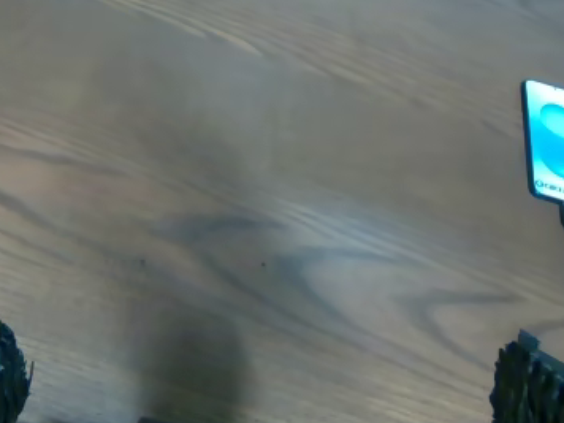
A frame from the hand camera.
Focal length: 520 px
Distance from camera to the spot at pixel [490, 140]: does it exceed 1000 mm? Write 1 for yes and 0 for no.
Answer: 0
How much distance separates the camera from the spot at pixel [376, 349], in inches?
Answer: approx. 16.3 in
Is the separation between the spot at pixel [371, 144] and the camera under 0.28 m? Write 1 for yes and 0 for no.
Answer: 0
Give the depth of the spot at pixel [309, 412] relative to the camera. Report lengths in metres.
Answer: approx. 0.382 m
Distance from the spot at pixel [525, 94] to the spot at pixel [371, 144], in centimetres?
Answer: approx. 20.9 cm
